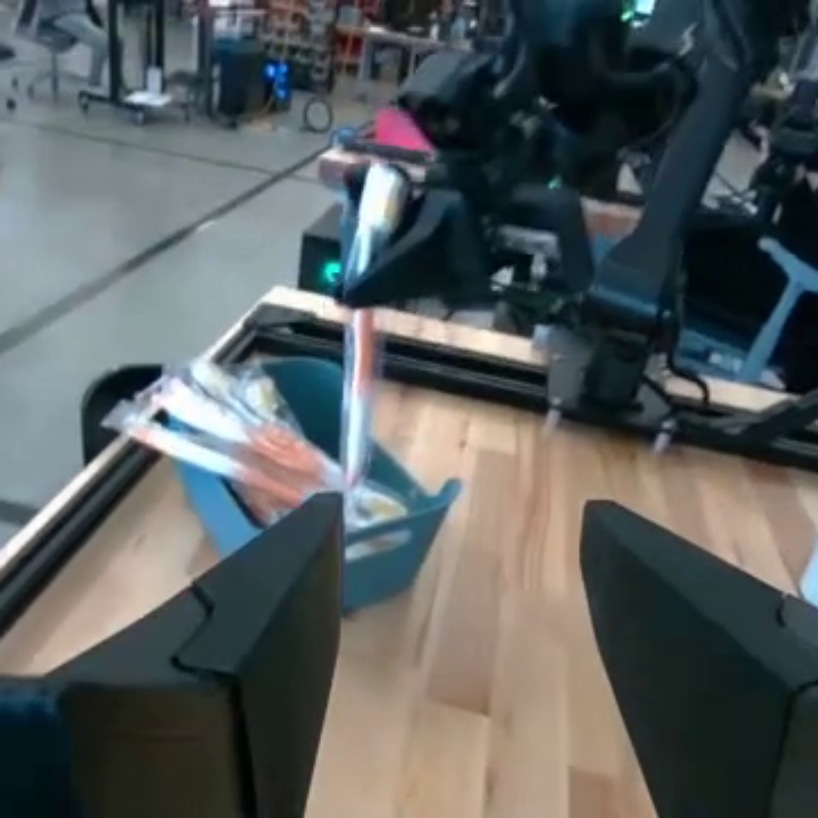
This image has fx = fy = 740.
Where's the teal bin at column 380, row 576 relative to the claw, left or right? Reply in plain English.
Horizontally, the teal bin at column 380, row 576 is offset from the gripper to the left.
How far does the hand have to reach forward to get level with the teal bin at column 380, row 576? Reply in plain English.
The fingertips would draw even with the teal bin at column 380, row 576 after a forward move of 30.0 cm.
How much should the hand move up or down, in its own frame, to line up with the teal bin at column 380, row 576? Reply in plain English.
The TCP, moving up or down in the gripper's frame to center on the teal bin at column 380, row 576, needs to go 19.5 cm down.
